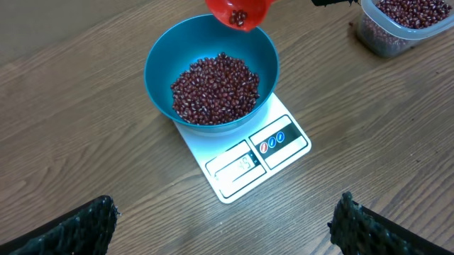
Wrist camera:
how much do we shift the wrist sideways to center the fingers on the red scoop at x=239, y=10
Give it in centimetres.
Best guess: 1.2 centimetres right.
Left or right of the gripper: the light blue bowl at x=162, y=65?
The light blue bowl at x=162, y=65? left.
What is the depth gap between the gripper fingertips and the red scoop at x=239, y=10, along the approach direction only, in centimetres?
About 18.3 centimetres along the axis.
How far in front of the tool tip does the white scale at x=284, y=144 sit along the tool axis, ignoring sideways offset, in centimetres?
Still 21.4 centimetres.
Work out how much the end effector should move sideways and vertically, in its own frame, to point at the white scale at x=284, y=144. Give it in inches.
Go 3.2 inches right and 3.7 inches down.
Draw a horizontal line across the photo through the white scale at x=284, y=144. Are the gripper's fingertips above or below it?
In the photo, the gripper's fingertips are below the white scale at x=284, y=144.
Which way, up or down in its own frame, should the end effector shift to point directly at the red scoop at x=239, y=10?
Move the gripper up.
